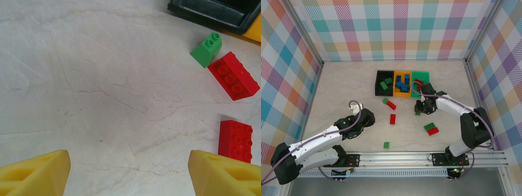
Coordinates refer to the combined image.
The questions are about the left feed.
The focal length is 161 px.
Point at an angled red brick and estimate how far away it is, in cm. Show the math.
Position in the image: (233, 75)
Endpoints: (219, 59), (249, 96)
Apparent size = √((249 - 219)² + (96 - 59)²) = 48 px
Real size ≈ 6.4 cm
Distance = focal length · real size / apparent size = 161 · 6.4 / 48 = 21.5 cm
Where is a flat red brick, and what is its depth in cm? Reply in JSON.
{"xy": [235, 141], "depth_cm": 19.4}
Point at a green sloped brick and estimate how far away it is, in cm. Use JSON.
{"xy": [207, 49], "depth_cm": 21.3}
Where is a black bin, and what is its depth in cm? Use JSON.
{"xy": [208, 12], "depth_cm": 22.0}
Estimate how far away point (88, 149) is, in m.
0.180
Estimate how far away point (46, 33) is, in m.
0.201
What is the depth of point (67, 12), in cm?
21.4
